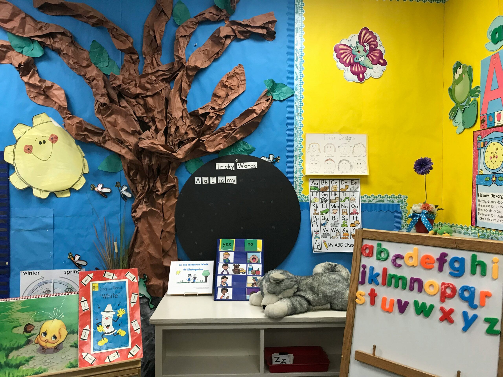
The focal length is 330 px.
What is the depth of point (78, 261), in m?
1.98
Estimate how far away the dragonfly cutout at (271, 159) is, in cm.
208.0
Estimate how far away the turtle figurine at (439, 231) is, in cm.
174.0
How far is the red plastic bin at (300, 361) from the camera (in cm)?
184.5
